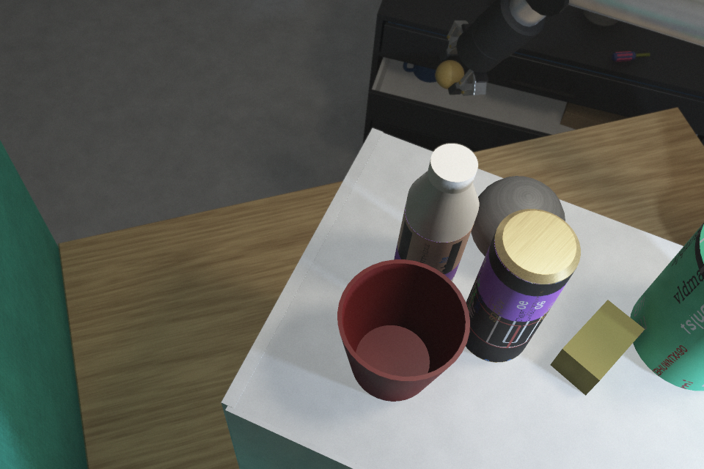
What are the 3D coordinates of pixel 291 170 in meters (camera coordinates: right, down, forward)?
(-0.177, -0.188, 2.234)

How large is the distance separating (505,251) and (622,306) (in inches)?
7.36

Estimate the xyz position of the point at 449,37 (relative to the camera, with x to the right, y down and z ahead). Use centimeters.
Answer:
(14.2, -28.7, 110.8)

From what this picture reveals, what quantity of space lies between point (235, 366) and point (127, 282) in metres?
0.193

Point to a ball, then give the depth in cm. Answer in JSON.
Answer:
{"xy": [449, 73], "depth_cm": 111.7}

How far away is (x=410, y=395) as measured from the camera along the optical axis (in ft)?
1.734

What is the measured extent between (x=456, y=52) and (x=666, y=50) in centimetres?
85.4

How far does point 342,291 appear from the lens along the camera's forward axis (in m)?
0.588

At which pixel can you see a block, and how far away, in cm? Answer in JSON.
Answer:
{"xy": [596, 346], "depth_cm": 54.2}

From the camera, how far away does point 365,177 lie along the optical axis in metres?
0.645

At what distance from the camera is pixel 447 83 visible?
1124mm

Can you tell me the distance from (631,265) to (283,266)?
550mm

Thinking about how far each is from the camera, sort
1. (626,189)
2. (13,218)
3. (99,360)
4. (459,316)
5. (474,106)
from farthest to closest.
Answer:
(474,106) → (626,189) → (99,360) → (13,218) → (459,316)

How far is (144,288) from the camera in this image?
3.385 ft

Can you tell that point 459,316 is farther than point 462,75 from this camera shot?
No

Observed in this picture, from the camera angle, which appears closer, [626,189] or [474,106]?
[626,189]

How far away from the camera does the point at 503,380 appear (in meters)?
0.558

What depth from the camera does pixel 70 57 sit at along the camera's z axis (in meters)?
2.411

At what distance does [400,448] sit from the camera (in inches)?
20.77
